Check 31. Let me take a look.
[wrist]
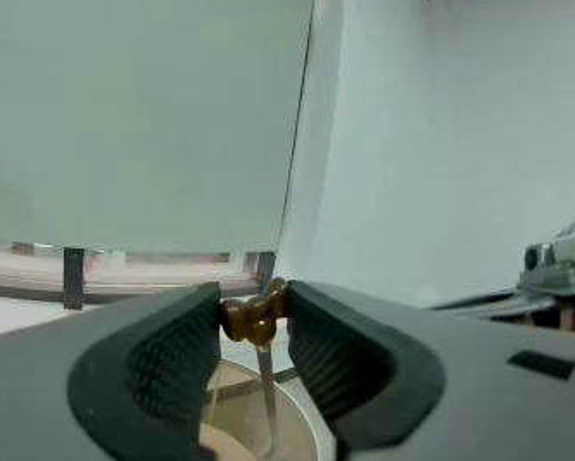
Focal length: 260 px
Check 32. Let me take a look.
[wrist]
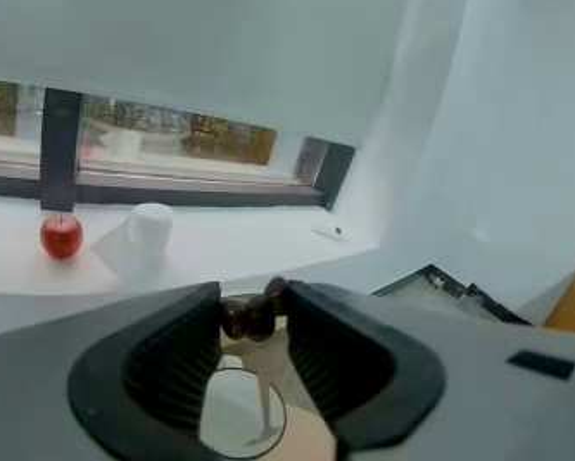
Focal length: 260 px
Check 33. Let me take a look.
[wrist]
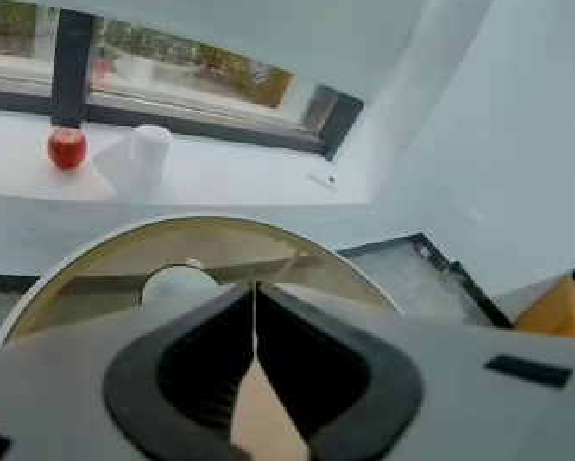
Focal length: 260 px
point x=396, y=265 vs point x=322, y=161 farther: point x=396, y=265
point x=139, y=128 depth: 0.444 metres
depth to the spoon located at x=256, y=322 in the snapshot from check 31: 0.120 metres
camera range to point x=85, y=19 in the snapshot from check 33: 0.314 metres
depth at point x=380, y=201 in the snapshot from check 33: 0.995 metres
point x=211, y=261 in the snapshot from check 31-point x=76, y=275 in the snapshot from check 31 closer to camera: point x=76, y=275 in the snapshot from check 31
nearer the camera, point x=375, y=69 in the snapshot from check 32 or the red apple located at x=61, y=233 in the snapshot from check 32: the red apple located at x=61, y=233 in the snapshot from check 32
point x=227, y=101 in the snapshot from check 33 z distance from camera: 0.866 metres
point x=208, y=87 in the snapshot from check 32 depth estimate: 0.474 metres
